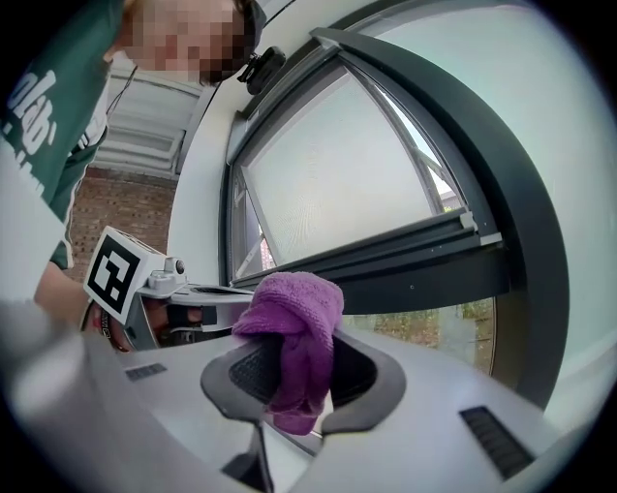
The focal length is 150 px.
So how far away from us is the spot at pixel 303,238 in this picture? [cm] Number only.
65.3
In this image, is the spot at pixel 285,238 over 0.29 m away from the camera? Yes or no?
Yes.
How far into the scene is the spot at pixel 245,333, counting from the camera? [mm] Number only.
75
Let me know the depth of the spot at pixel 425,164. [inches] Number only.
12.8
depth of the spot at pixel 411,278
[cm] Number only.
19.2
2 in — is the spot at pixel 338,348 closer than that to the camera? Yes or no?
No.
